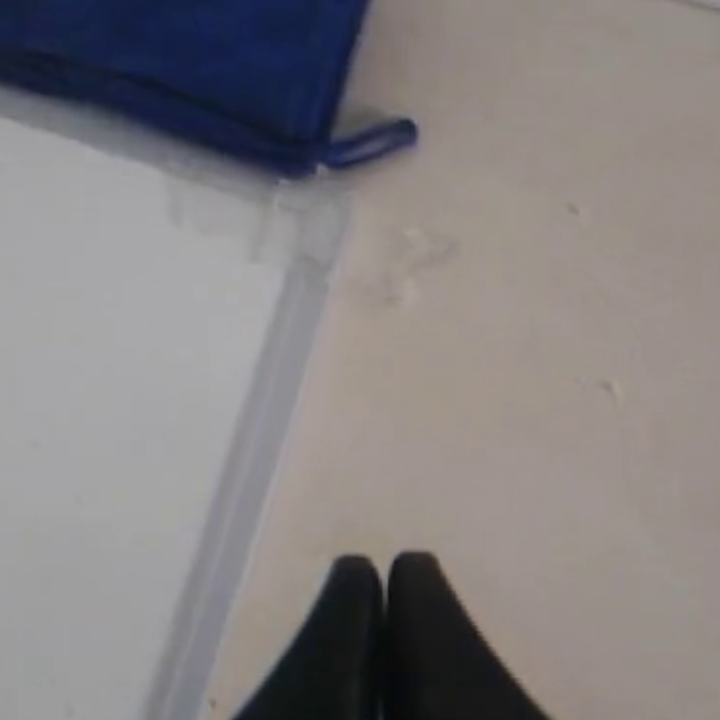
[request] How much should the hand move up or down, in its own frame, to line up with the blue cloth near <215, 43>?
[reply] Up: 0.064 meters.
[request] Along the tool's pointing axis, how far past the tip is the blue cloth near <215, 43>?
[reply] 0.207 meters.
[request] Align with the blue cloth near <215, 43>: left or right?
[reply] Left.
